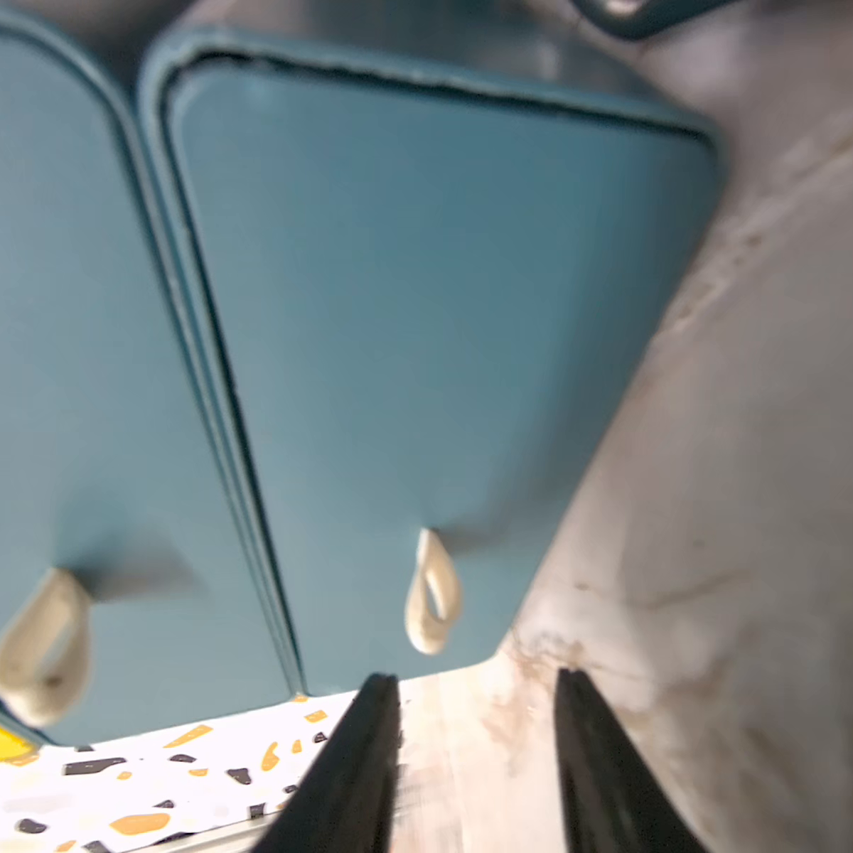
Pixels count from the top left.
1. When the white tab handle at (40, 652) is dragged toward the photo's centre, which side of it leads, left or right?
Right
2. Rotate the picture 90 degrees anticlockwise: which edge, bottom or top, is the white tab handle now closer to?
Bottom
